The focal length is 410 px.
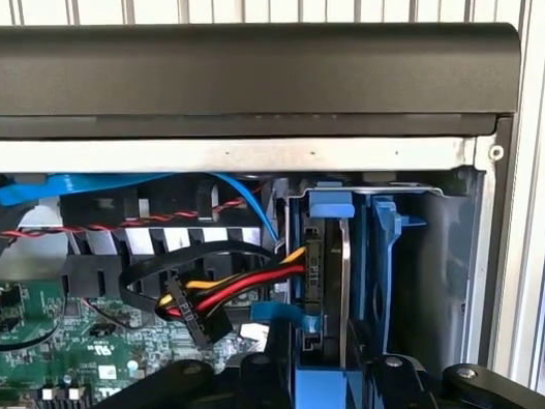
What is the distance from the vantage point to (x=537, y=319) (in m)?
0.328

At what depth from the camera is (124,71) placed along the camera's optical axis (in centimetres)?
13.4

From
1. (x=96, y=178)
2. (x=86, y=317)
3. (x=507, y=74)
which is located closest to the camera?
(x=507, y=74)

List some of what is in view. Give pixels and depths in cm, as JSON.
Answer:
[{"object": "disk", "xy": [331, 287], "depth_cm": 16.5}]

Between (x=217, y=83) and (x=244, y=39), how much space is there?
1.6 cm

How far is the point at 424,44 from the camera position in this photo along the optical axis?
0.131 meters

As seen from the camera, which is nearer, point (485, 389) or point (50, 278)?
point (485, 389)

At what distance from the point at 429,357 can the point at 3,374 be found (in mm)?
329

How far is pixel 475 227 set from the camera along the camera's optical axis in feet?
0.479

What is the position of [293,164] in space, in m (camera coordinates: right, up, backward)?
(0.007, 0.014, -0.138)

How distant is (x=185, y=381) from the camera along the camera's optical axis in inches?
3.71

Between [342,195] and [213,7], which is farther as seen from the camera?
[213,7]

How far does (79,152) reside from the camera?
0.141 metres

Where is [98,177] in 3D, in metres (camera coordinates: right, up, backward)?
(-0.063, 0.010, -0.151)

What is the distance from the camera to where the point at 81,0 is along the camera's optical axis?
0.978ft

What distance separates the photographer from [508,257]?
319mm

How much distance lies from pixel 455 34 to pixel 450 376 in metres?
0.106

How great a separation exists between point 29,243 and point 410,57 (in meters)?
0.311
